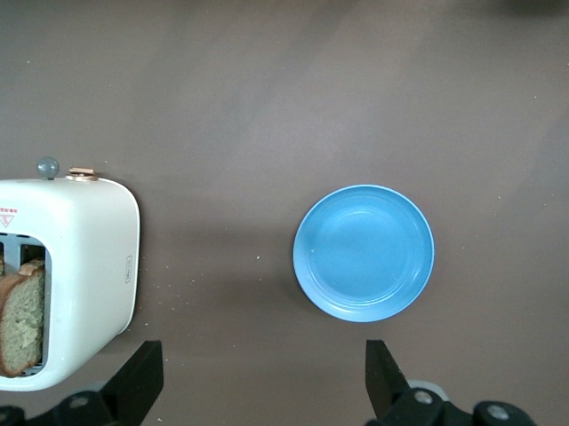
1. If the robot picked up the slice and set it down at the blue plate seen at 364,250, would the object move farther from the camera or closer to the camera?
Farther
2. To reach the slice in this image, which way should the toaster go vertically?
Down
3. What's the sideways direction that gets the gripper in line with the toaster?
Left
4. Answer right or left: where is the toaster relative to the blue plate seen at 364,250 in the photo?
Left
